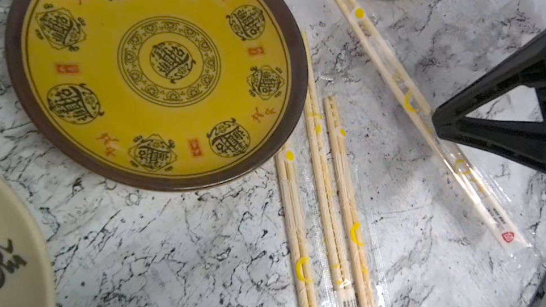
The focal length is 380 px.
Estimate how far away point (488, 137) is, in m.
0.20
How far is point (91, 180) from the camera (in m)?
0.18
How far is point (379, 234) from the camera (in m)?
0.23
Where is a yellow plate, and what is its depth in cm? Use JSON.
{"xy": [155, 43], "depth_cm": 20.8}
